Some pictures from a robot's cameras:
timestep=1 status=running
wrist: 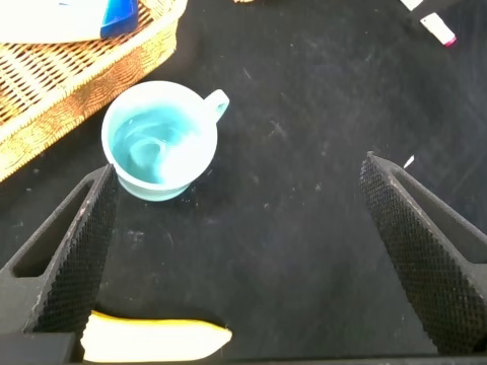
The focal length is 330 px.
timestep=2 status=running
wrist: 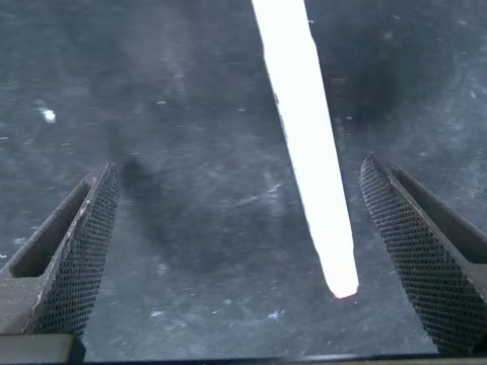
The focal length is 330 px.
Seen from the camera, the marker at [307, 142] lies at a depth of 13.9 cm.
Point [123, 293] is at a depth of 15.6 cm.
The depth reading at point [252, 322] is 18.0 cm.
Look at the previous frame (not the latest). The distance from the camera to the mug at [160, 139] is 30.4 cm.
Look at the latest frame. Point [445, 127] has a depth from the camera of 14.9 cm.
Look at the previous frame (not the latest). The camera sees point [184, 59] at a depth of 34.2 cm.
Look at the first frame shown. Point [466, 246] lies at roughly 8.5 cm from the camera.
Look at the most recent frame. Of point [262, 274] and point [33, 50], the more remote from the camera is point [262, 274].
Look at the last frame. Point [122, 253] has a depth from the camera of 14.6 cm.
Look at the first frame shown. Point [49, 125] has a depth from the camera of 25.4 cm.
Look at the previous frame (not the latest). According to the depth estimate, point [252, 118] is 35.2 cm from the camera.
